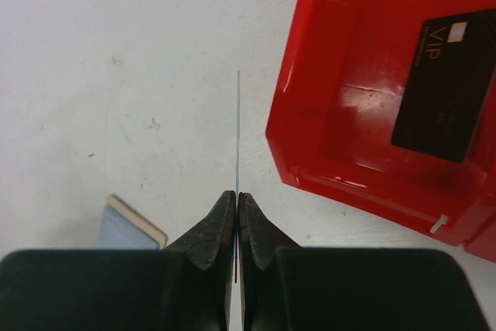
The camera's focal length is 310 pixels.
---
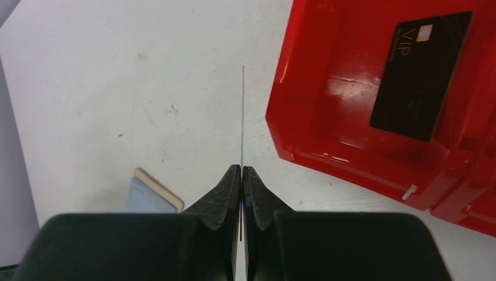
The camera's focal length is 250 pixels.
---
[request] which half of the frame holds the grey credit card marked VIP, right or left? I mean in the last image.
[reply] right
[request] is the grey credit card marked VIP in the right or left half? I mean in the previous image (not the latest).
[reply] right
